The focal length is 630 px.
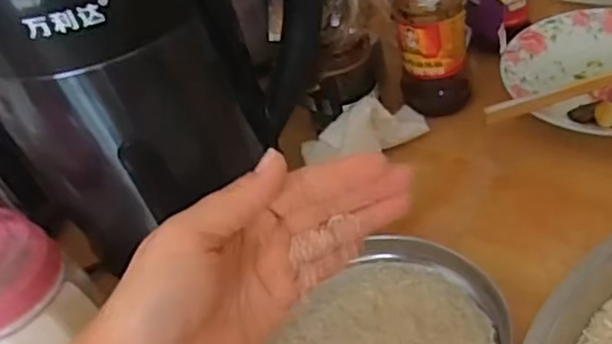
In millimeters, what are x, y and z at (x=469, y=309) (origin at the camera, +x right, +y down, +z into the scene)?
(99, 84, 370)

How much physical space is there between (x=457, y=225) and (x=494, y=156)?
0.268 feet

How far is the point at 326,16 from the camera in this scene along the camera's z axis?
45.2 cm

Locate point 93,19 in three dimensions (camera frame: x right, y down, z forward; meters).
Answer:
(-0.101, -0.076, 0.357)

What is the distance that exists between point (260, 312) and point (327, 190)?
6.9 centimetres

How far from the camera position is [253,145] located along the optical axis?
0.483 metres

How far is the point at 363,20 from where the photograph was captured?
0.474 m

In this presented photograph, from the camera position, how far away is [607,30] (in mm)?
556

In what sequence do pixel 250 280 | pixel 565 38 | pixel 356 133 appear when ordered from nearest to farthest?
pixel 250 280 → pixel 356 133 → pixel 565 38

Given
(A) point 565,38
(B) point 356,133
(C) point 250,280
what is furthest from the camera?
(A) point 565,38

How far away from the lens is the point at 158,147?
44.8 cm

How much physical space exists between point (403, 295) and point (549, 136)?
207mm

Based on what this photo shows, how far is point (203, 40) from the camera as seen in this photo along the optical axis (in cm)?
42.6

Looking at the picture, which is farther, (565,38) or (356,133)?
(565,38)

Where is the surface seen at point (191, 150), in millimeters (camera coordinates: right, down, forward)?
(-72, -14, 464)

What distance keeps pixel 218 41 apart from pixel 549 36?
1.027 feet

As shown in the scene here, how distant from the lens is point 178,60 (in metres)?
0.424

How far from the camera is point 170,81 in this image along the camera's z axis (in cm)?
43.0

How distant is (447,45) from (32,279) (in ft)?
1.090

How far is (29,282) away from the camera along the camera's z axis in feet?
1.321

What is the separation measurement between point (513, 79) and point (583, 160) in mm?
93
